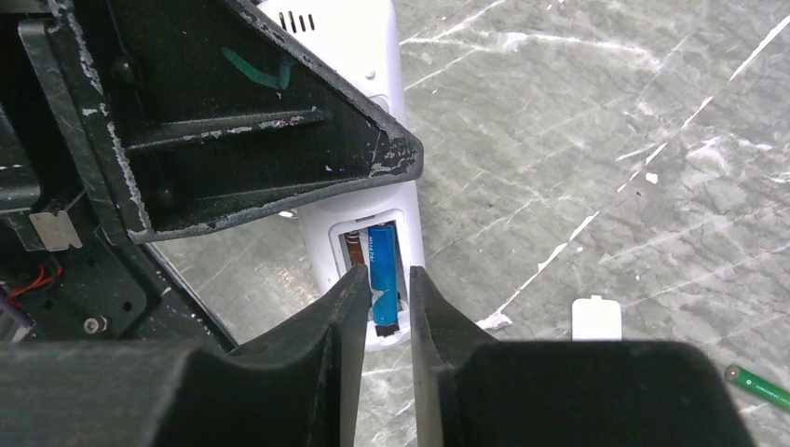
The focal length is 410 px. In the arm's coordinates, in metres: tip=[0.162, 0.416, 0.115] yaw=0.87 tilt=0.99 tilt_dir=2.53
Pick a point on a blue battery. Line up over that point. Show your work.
Blue battery: at (382, 237)
Spot straight below the gripper: (387, 272)
Error right in the picture: about -0.001 m
Error up in the picture: about 0.012 m
Picture right, in the arm's axes = (cos(yaw), sin(yaw)) = (cos(0.87), sin(0.87)) = (0.645, 0.764)
Picture up, in the arm's axes = (-sin(yaw), cos(yaw)) = (-0.764, 0.645)
Move = error right * picture right + error up * picture up = -0.001 * (0.645, 0.764) + 0.012 * (-0.764, 0.645) = (-0.010, 0.007) m
Target = tip + move = (0.162, 0.416) + (-0.010, 0.007) = (0.152, 0.423) m
Distance to move = sqrt((-0.010)^2 + 0.007^2) = 0.012 m
Lined up already (within 0.02 m)? 0.012 < 0.02, so yes
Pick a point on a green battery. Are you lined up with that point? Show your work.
Green battery: at (750, 382)
Spot straight below the gripper: (387, 272)
Error right in the picture: about 0.182 m
Error up in the picture: about -0.060 m
Picture right, in the arm's axes = (cos(yaw), sin(yaw)) = (cos(0.87), sin(0.87)) = (0.645, 0.764)
Picture up, in the arm's axes = (-sin(yaw), cos(yaw)) = (-0.764, 0.645)
Move = error right * picture right + error up * picture up = 0.182 * (0.645, 0.764) + (-0.060) * (-0.764, 0.645) = (0.163, 0.100) m
Target = tip + move = (0.162, 0.416) + (0.163, 0.100) = (0.325, 0.516) m
Distance to move = sqrt(0.163^2 + 0.100^2) = 0.191 m
Lined up (within 0.02 m)? 0.191 >= 0.02, so no
